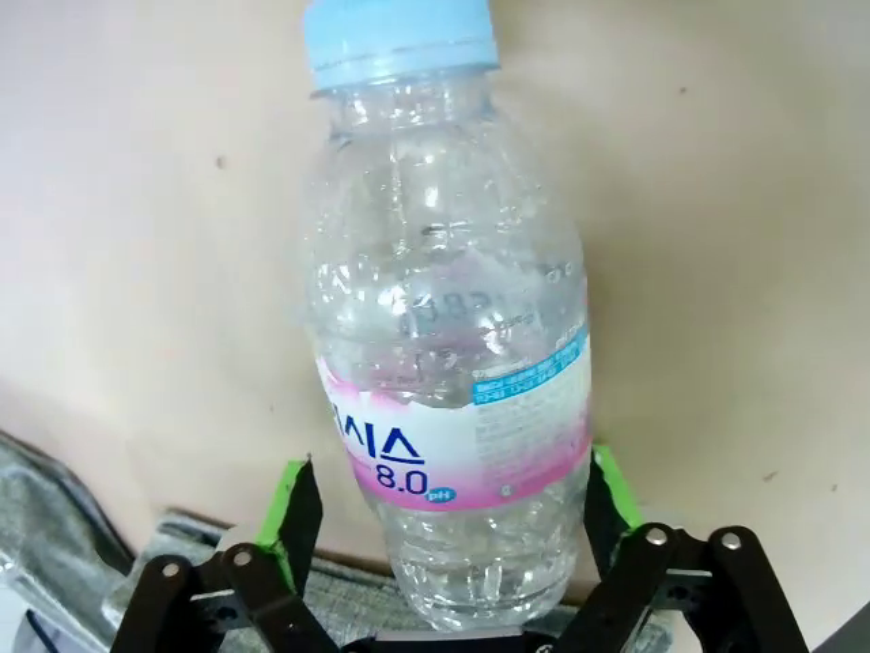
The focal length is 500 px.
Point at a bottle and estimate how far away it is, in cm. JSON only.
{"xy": [445, 279], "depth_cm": 7.8}
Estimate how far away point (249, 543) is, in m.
0.101
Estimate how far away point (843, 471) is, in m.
0.127
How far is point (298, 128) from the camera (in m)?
0.112
